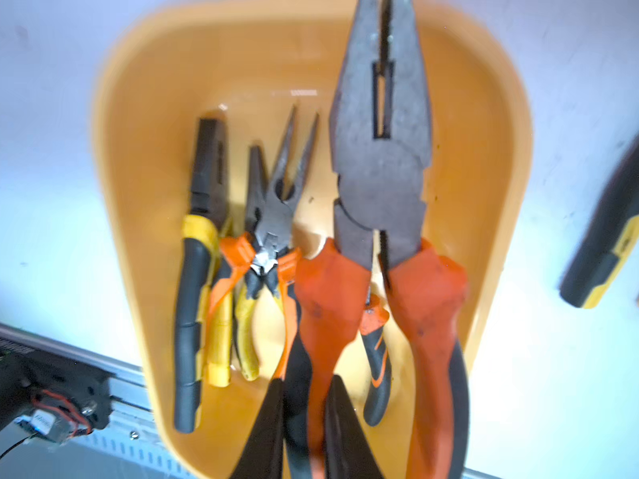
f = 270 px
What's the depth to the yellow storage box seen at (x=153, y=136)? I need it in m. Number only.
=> 0.134
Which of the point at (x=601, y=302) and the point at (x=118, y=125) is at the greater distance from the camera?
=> point at (x=601, y=302)
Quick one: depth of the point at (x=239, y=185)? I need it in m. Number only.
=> 0.171
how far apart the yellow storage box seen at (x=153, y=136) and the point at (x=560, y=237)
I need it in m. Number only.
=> 0.231
